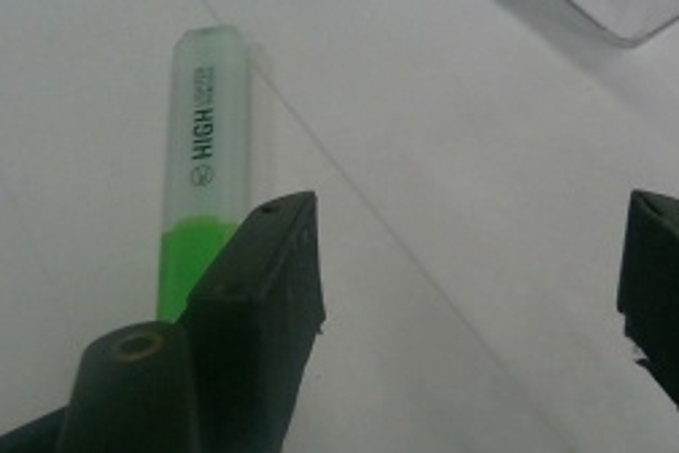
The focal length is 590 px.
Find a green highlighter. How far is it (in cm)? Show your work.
Pixel: (208, 136)
Endpoints: (168, 170), (249, 176)
Size in the image = sqrt((249 - 168)**2 + (176 - 170)**2) = 81 px
Physical size ~ 2.4 cm
Distance from the camera = focal length * physical size / size in the image = 590 * 2.4 / 81 = 17.5 cm
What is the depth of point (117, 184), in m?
0.192
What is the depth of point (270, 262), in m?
0.077
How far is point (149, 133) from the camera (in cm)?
20.2
